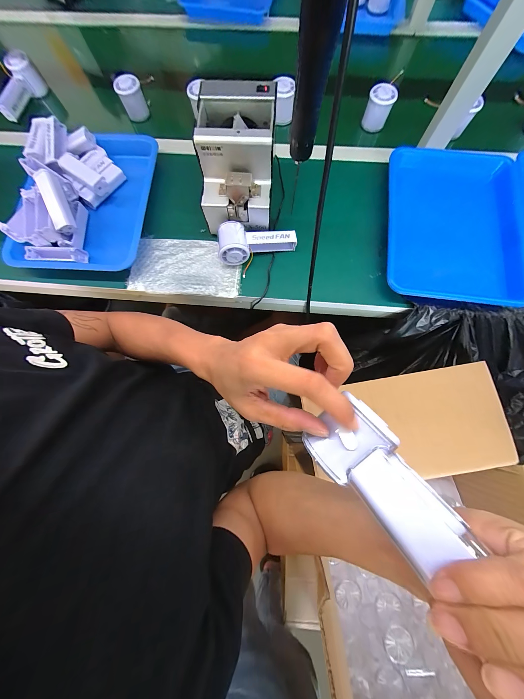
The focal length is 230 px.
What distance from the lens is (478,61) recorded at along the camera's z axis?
14.50 inches

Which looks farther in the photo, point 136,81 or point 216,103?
point 136,81

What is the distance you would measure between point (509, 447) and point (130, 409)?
0.598m

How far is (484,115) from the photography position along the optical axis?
0.552m

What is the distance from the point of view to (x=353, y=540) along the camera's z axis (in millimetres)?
204

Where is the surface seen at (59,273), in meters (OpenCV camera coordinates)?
(-0.412, -0.154, 0.465)

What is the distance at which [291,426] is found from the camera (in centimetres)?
17.9

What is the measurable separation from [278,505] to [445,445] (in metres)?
0.329

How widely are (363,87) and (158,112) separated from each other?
575 millimetres

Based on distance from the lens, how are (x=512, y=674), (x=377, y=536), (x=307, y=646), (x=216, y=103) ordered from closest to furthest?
(x=512, y=674) → (x=377, y=536) → (x=216, y=103) → (x=307, y=646)

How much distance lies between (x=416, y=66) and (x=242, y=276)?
887 mm

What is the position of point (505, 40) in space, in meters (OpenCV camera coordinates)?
(0.369, -0.467, 0.346)

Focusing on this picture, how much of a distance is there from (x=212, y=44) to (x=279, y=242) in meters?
0.805

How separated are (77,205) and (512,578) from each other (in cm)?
73.8

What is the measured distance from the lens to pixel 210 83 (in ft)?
1.180

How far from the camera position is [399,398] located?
422mm

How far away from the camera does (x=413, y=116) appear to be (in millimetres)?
537

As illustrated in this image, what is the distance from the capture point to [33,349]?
23.1cm

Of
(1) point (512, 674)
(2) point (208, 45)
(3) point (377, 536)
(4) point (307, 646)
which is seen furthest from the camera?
(2) point (208, 45)

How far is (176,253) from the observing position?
1.539 ft

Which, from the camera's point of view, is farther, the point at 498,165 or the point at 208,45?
the point at 208,45

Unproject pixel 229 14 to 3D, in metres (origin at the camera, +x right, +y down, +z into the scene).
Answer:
(-0.088, -0.914, 0.624)

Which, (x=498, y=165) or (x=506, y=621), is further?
(x=498, y=165)
